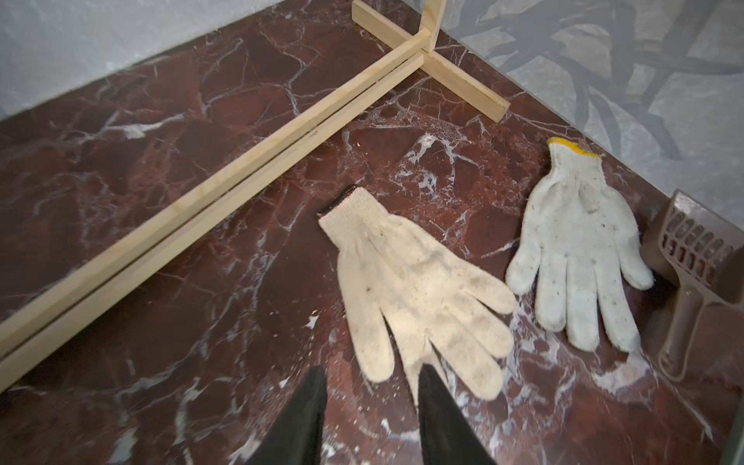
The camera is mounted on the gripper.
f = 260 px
**Looking at the image, how far left or right of the fingertips is the off-white glove near (579, 228)?**
0.23 meters right

**Going 0.4 meters along the direction the fingers point: short of the off-white glove near (579, 228) still?**
no

